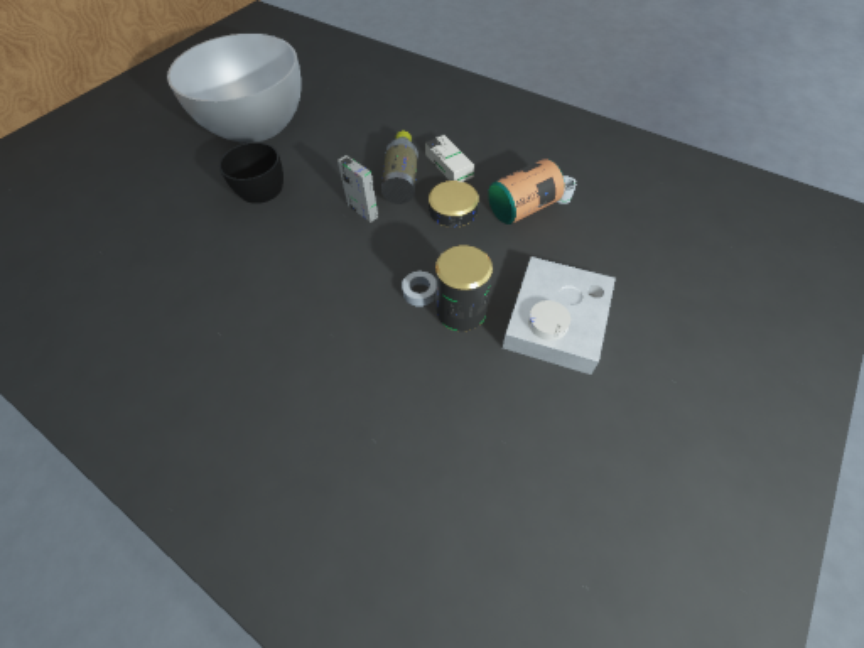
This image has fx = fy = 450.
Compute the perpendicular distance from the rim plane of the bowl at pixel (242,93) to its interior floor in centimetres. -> about 12 centimetres
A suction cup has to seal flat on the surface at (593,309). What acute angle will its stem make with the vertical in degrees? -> about 0°
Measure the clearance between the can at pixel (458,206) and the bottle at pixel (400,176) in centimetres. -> about 3 centimetres
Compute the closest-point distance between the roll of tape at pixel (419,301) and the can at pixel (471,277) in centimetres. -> about 1 centimetre
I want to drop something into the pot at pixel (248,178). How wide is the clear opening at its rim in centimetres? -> about 10 centimetres
